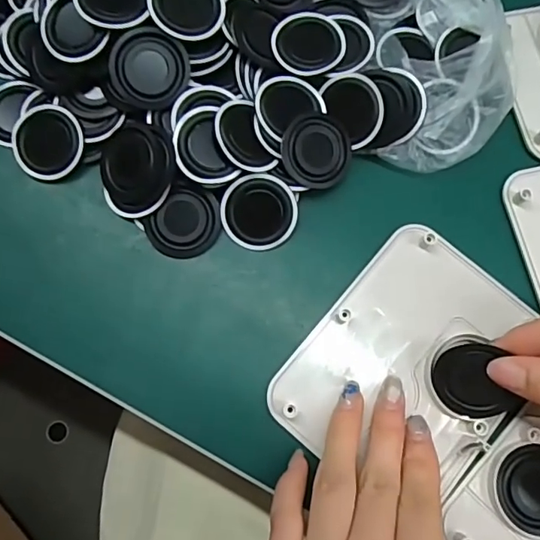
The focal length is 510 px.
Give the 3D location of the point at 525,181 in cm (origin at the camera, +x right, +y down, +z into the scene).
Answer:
(13.9, -4.8, 27.8)

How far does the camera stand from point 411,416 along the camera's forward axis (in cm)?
24.6

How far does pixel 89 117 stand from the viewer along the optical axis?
265 mm

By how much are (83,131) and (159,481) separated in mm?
264

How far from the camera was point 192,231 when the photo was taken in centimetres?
26.3

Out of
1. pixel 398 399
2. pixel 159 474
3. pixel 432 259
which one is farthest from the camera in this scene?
pixel 159 474

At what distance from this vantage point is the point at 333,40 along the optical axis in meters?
0.272

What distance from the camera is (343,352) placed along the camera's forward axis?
253 millimetres

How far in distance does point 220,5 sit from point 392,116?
0.105 meters

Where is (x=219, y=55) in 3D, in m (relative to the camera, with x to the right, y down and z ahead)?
(-0.027, -0.112, 0.267)

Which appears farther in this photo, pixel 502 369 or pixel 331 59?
pixel 331 59

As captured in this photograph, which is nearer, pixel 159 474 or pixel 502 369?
pixel 502 369

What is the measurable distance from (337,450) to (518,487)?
90 millimetres

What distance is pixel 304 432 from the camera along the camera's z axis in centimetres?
24.2

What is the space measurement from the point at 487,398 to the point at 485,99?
154mm

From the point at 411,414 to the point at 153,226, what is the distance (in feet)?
0.523

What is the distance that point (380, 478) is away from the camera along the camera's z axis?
22.0 centimetres

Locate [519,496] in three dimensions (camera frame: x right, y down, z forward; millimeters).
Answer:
(116, 105, 236)

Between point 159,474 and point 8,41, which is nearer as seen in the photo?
point 8,41

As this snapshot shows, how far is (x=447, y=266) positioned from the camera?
10.47 inches

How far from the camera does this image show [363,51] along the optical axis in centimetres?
27.0

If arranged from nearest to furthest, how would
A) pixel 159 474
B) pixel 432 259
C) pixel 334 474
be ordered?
pixel 334 474 → pixel 432 259 → pixel 159 474

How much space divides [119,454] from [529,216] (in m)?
0.359
